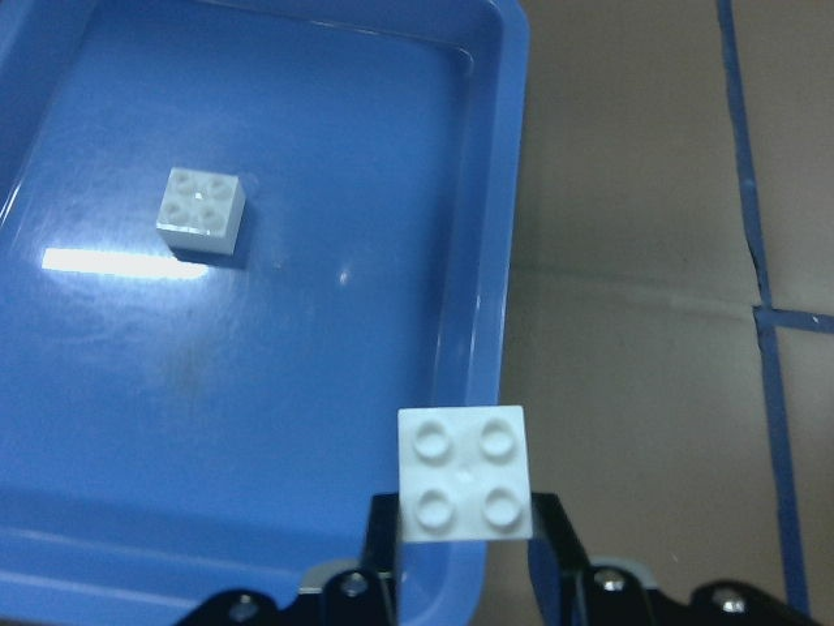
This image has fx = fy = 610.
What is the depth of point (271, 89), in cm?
33.0
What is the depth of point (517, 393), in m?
0.283
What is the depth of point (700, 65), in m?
0.365
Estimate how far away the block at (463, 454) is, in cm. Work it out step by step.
Physical span ≈ 3.1 cm
Edge pixels: (462, 407), (466, 538)
Apparent span = √((466 − 462)² + (538 − 407)²) = 131 px
Distance from the camera = focal length × physical span / apparent span = 610 × 3.1 / 131 = 14.4 cm
